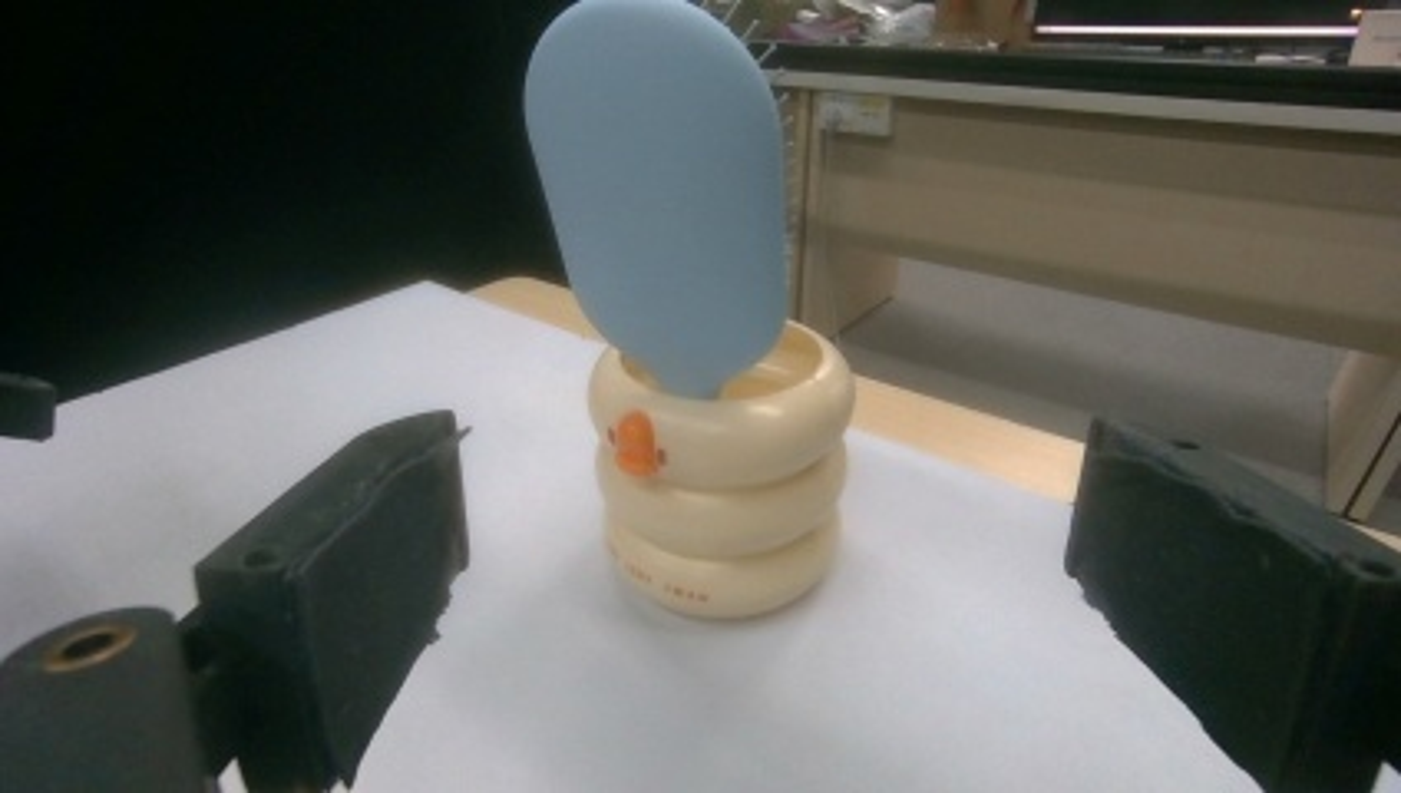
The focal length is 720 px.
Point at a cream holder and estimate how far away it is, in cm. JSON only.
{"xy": [721, 470], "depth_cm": 24.8}
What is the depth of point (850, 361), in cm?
193.1
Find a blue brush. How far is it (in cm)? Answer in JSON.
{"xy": [649, 100], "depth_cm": 17.7}
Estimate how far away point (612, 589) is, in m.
0.306
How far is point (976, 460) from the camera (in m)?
0.419
